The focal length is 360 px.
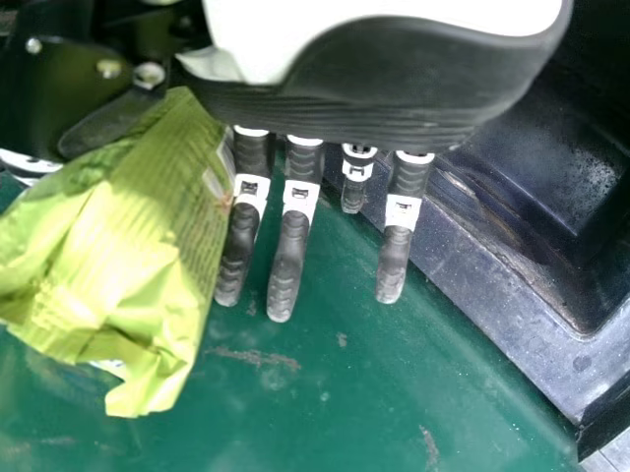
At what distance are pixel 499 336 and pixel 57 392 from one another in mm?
217

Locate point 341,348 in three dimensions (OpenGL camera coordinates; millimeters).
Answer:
(6, -59, -150)

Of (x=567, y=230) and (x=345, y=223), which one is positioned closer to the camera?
(x=345, y=223)

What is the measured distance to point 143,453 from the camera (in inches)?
2.83

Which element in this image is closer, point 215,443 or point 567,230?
point 215,443

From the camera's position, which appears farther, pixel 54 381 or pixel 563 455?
pixel 563 455

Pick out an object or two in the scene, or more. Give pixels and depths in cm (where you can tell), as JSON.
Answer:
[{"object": "table", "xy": [325, 394], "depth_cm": 12.3}, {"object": "green packet", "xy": [129, 247]}]

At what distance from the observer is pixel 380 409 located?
0.13 meters

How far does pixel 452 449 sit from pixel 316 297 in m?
0.10

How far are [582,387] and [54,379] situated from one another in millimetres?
241

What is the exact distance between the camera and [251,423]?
0.10 metres

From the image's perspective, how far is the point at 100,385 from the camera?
81 mm

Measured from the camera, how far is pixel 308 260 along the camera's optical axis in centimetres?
20.0

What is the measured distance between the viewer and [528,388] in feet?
0.61

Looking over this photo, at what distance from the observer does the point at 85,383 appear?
0.258 ft

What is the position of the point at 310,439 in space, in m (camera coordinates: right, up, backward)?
(-0.006, -0.073, -0.102)

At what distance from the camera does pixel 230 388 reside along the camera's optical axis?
105mm
